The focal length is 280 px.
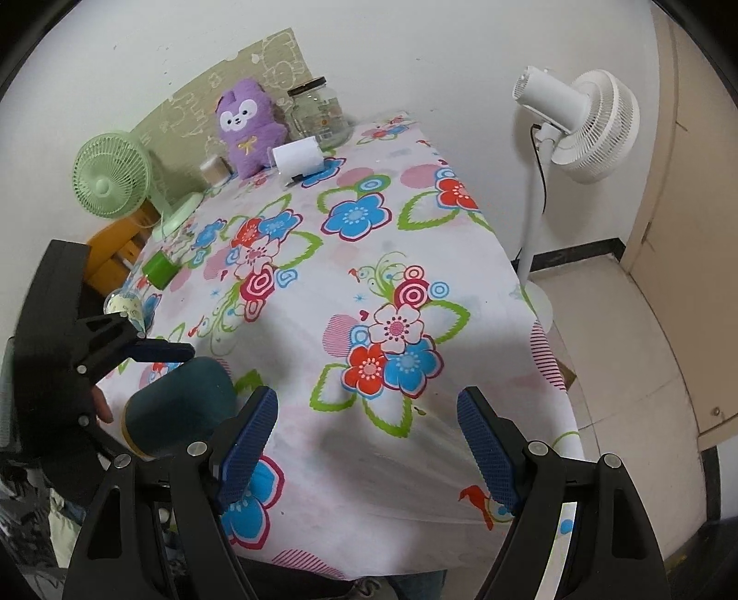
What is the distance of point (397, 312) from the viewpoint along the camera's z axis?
0.700 ft

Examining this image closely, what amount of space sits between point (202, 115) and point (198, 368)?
24.60 inches

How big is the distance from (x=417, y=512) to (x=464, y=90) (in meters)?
0.743

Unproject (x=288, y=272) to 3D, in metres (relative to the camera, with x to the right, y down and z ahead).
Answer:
(-0.080, -0.045, 0.280)

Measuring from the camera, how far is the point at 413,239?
253 mm

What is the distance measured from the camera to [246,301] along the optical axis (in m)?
0.276

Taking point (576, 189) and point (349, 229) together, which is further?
point (576, 189)

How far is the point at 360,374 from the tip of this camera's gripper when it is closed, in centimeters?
6.5

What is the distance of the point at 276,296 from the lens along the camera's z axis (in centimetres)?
26.7

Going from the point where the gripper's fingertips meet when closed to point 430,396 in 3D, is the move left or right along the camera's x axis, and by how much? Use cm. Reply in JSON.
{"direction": "right", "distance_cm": 3.8}

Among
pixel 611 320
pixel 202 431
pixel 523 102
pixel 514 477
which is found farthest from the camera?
pixel 611 320

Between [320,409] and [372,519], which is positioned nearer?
[372,519]

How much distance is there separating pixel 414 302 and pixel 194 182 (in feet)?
2.340

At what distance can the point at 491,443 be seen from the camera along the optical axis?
79 millimetres

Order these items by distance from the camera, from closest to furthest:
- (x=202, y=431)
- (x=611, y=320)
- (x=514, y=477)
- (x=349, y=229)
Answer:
(x=514, y=477) < (x=202, y=431) < (x=349, y=229) < (x=611, y=320)

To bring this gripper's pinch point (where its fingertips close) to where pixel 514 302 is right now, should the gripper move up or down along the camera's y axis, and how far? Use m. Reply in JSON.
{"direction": "up", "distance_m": 0.046}

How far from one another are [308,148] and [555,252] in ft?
3.294

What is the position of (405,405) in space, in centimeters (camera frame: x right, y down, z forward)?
(2.4, 5.6, 17.1)

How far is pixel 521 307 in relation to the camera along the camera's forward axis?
18.2 centimetres

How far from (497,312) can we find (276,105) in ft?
2.024

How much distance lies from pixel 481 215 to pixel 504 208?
0.624 metres

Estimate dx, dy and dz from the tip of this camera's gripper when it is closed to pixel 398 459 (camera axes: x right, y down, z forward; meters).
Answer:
(0.018, 0.049, 0.024)

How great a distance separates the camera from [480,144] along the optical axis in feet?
1.922

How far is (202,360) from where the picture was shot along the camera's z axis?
20.7cm

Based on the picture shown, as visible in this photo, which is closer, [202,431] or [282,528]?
[282,528]

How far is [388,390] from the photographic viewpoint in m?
0.181

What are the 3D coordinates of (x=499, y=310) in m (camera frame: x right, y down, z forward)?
(0.094, -0.004, 0.187)
